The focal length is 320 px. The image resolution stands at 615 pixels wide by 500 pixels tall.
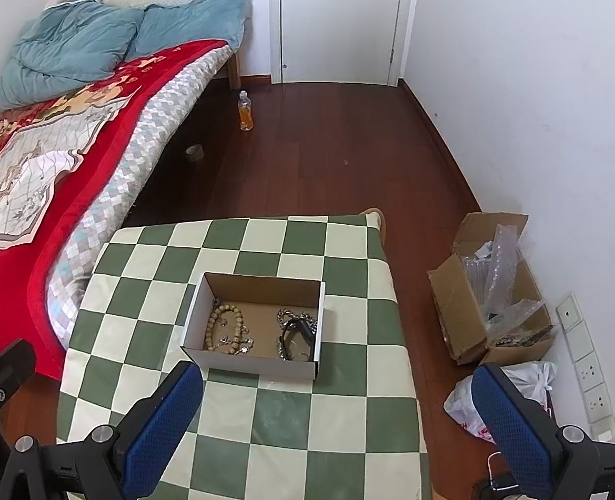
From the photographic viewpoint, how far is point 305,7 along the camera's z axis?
1749mm

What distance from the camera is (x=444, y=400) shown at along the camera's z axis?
793 millimetres

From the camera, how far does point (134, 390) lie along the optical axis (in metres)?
0.410

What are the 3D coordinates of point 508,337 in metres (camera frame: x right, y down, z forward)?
(0.554, 0.235, 0.750)

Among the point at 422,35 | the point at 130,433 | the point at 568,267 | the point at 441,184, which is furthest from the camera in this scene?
the point at 422,35

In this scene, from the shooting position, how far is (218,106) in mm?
1978

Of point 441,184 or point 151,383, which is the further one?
point 441,184

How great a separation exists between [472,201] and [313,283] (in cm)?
109.7

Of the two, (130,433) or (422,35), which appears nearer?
(130,433)

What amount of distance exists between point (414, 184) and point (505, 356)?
920mm

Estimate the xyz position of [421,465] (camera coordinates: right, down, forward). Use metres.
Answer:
(0.146, 0.283, 0.341)

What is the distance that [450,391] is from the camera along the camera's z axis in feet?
2.660

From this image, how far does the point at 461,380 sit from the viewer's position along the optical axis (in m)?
0.788

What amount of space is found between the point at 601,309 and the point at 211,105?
90.11 inches

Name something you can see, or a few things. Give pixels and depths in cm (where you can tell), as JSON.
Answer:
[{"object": "wooden bead bracelet", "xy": [221, 327]}, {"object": "silver chain", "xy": [286, 319]}, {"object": "small open cardboard box", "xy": [255, 361], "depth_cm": 39.1}]

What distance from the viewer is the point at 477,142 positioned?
1185 millimetres

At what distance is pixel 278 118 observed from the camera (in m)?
1.819

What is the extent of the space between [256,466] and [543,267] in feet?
3.025
